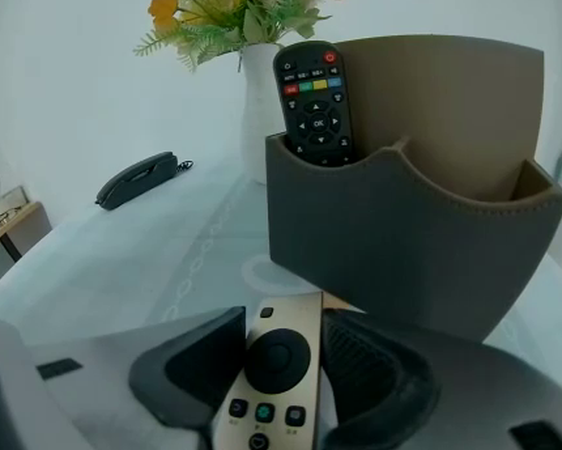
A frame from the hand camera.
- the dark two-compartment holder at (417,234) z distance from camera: 8cm
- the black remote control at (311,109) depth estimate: 11cm
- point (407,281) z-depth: 9cm
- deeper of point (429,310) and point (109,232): point (109,232)
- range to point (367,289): 11cm
